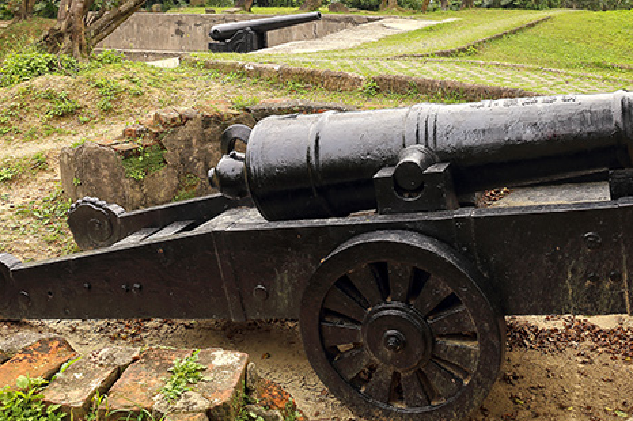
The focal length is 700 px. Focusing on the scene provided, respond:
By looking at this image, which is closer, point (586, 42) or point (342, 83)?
point (342, 83)

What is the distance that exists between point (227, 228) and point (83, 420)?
4.40ft

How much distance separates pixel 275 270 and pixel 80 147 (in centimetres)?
311

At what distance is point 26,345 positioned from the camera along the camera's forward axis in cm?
246

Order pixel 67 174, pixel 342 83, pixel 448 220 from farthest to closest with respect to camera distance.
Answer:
1. pixel 342 83
2. pixel 67 174
3. pixel 448 220

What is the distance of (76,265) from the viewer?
3.72 m

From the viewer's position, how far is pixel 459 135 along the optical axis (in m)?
2.91

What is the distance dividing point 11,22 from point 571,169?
23.3 m

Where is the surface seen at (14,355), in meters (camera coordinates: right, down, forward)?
(-0.96, 0.46, 2.39)

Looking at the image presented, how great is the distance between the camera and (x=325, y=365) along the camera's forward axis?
3.17 metres

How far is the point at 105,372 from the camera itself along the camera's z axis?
223 cm

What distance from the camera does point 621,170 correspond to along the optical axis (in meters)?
2.73

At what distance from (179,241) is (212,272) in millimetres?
216

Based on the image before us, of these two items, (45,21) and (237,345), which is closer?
(237,345)

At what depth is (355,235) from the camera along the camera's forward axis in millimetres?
3015

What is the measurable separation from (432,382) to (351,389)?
389 mm

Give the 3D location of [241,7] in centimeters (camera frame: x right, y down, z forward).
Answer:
(-283, -771, 2647)

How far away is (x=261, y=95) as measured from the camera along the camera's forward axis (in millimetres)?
8288

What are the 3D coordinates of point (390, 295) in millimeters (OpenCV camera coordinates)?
(321, 362, 2989)

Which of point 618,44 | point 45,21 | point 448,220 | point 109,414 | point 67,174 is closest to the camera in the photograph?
point 109,414

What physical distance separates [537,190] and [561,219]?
88 centimetres

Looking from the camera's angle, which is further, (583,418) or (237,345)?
(237,345)

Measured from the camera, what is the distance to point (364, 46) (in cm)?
1404
